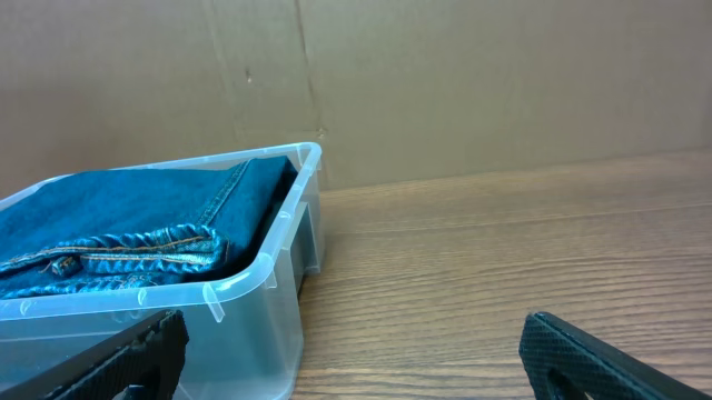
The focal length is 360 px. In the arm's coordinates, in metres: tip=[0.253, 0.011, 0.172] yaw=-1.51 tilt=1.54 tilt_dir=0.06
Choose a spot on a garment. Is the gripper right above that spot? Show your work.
Garment: pixel (125, 228)
Going straight down, the gripper lands: below the image
Offset right in the image ≈ -0.195 m
Offset up in the image ≈ 0.180 m
Image right, in the arm's axes = (cos(yaw), sin(yaw)) = (cos(-1.51), sin(-1.51)) = (0.061, -0.998)
Image up, in the arm's axes = (-sin(yaw), cos(yaw)) = (0.998, 0.061)
Move = offset right · image right + offset up · image up = -0.195 · (0.061, -0.998) + 0.180 · (0.998, 0.061) = (0.168, 0.206) m
Target = tip + move = (0.253, 0.011) + (0.168, 0.206) = (0.421, 0.217) m
Distance to move = √(0.168² + 0.206²) = 0.266 m
Lined up (within 0.02 m)? 0.266 ≥ 0.02, so no
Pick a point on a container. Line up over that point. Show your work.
Container: pixel (240, 309)
Going straight down, the gripper lands: below the image
Offset right in the image ≈ -0.080 m
Offset up in the image ≈ 0.097 m
Image right, in the arm's axes = (cos(yaw), sin(yaw)) = (cos(-1.51), sin(-1.51)) = (0.061, -0.998)
Image up, in the arm's axes = (-sin(yaw), cos(yaw)) = (0.998, 0.061)
Move = offset right · image right + offset up · image up = -0.080 · (0.061, -0.998) + 0.097 · (0.998, 0.061) = (0.092, 0.086) m
Target = tip + move = (0.253, 0.011) + (0.092, 0.086) = (0.345, 0.097) m
Distance to move = √(0.092² + 0.086²) = 0.126 m
Lined up to begin with (within 0.02 m)? 0.126 ≥ 0.02, so no
